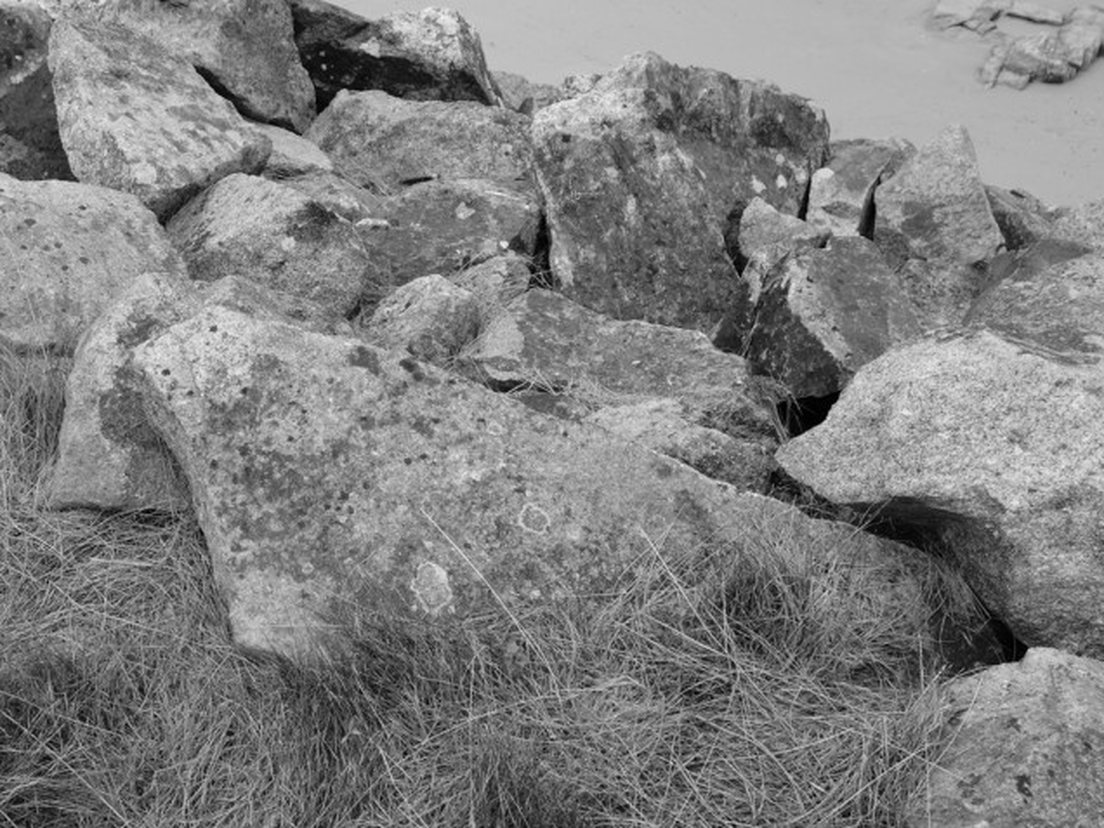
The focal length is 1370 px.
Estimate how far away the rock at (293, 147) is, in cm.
541.4
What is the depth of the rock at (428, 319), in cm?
418.8
